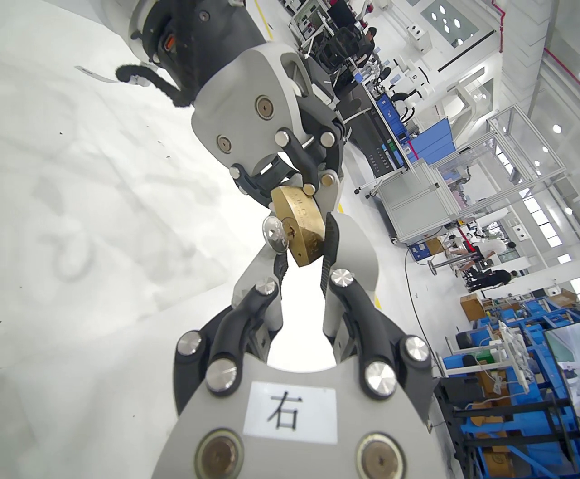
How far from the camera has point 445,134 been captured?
536.3 centimetres

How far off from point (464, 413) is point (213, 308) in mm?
2533

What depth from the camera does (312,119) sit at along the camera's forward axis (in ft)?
0.381

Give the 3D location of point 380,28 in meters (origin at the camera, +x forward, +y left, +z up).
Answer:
(5.172, -2.227, 5.175)

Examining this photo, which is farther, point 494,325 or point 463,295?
point 463,295

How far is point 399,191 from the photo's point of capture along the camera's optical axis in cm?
304.8

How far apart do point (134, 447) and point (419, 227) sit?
10.832ft

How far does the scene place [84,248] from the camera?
0.176m

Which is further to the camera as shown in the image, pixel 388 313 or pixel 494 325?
pixel 494 325

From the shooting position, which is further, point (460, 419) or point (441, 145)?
point (441, 145)

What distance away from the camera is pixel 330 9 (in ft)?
12.318

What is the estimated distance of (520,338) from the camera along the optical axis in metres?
2.177

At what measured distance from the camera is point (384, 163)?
276.9cm

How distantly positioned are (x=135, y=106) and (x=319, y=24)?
5614 mm

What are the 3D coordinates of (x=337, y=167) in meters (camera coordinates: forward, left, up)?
(0.131, -0.027, 0.038)

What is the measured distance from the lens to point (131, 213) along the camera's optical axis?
0.708 feet

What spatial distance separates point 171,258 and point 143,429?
0.479ft

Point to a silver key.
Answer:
(275, 233)

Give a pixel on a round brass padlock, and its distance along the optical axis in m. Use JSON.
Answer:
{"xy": [301, 227], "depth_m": 0.120}
